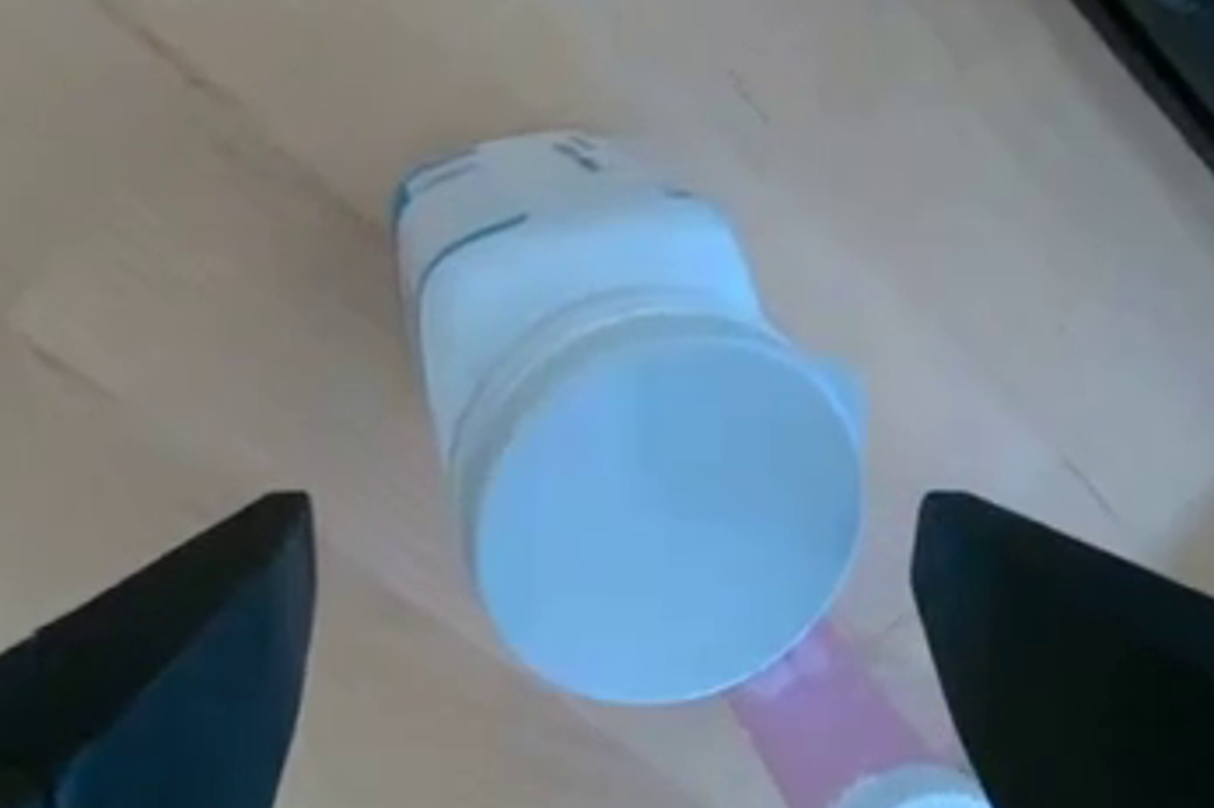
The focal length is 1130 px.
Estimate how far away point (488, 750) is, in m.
0.21
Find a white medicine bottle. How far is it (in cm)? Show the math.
Location: (600, 414)
Endpoints: (442, 456), (830, 365)
Apparent size = √((830 − 442)² + (456 − 365)²) = 399 px
Physical size ≈ 3.8 cm
Depth = focal length × physical size / apparent size = 1130 × 3.8 / 399 = 10.8 cm
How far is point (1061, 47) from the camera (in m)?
0.18
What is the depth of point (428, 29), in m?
0.17
